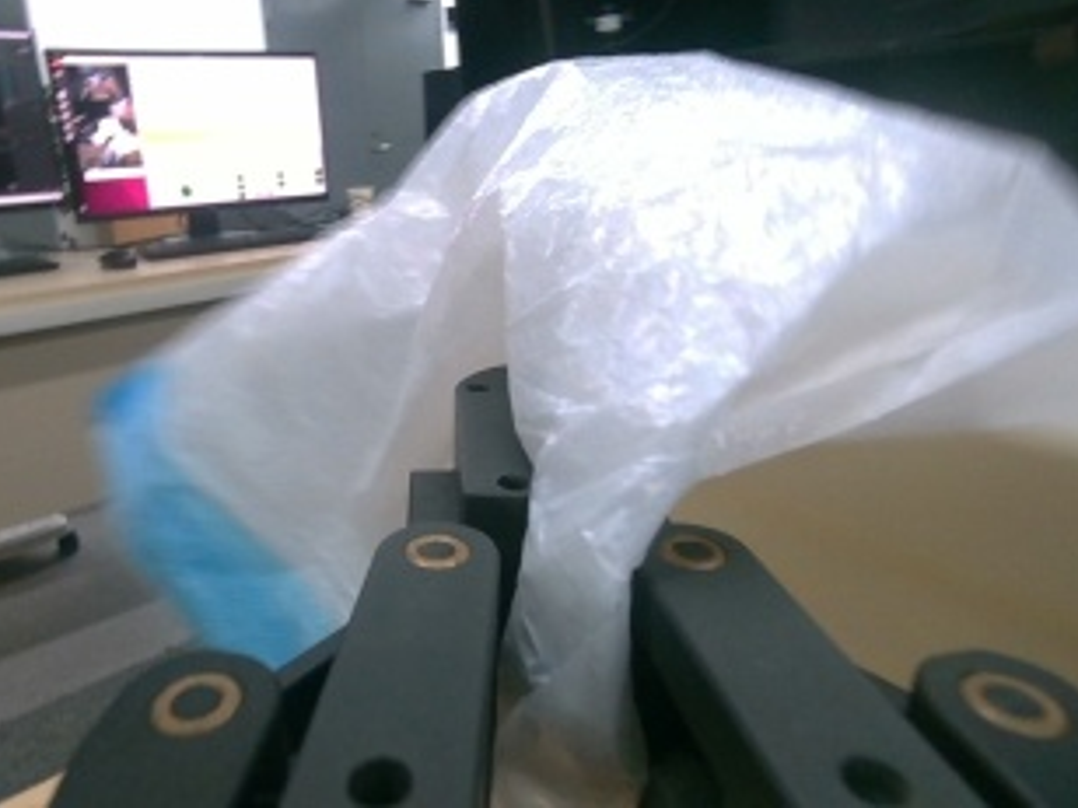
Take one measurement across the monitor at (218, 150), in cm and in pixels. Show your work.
Actual span ≈ 57.6 cm
Edge pixels: (64, 150), (323, 150)
Span in the image = 323 - 64 = 259 px
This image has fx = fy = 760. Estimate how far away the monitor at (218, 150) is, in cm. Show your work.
Depth = focal length × actual span / span in the image = 760 × 57.6 / 259 = 169.0 cm
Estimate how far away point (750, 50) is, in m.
1.264
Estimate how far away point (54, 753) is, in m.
1.229
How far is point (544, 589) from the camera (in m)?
0.081
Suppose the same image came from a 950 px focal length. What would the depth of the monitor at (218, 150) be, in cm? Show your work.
Depth = focal length × actual span / span in the image = 950 × 57.6 / 259 = 211.3 cm
